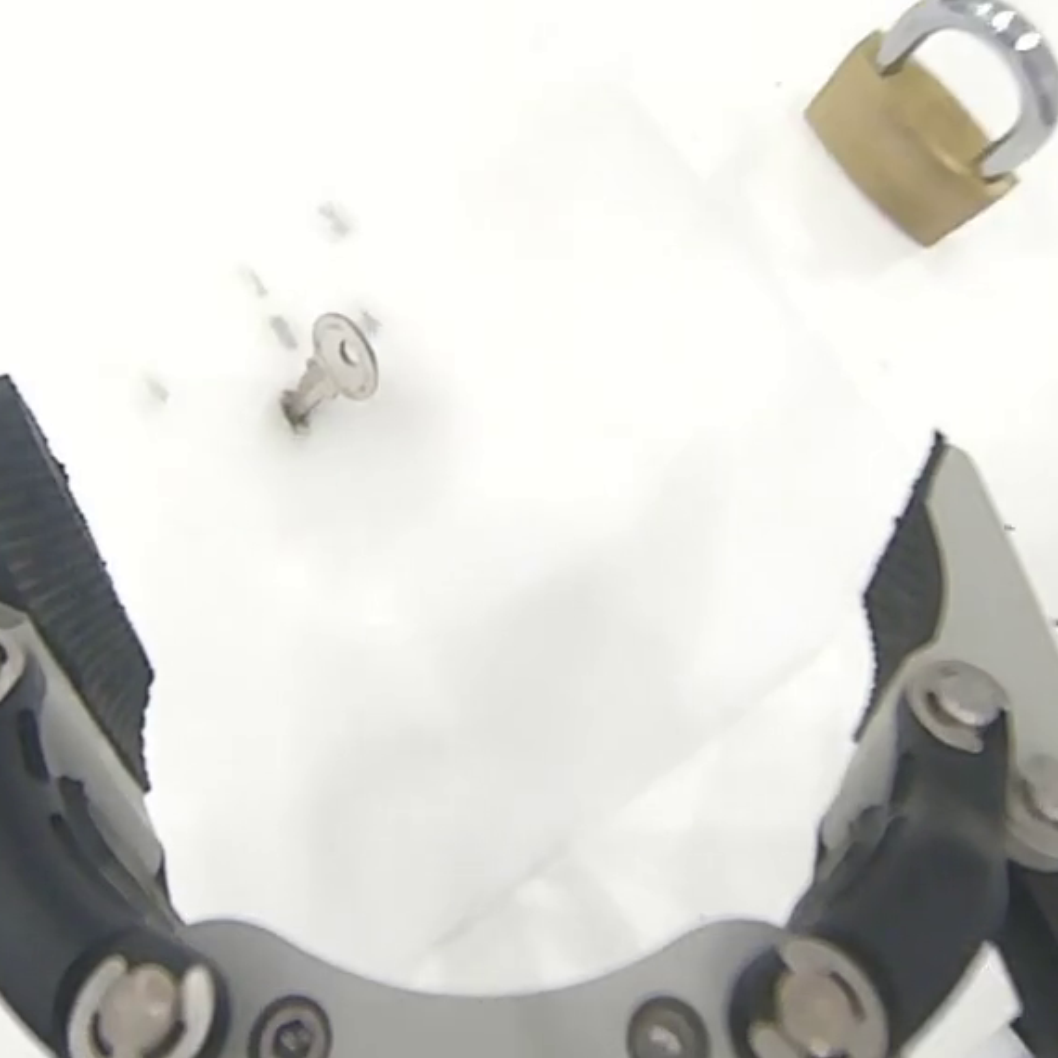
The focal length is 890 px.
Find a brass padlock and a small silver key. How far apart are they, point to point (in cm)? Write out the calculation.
Brass padlock: at (916, 153), depth: about 18.7 cm
Small silver key: at (338, 370), depth: about 19.4 cm
Difference in the image plane: about 13.2 cm
Depth difference = 19.4 - 18.7 = 0.7 cm
Straight-line distance = sqrt(difference in the image plane^2 + depth difference^2) = sqrt(13.2^2 + 0.7^2) = 13.2 cm
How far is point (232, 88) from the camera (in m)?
0.209
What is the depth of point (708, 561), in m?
0.199
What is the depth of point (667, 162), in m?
0.210
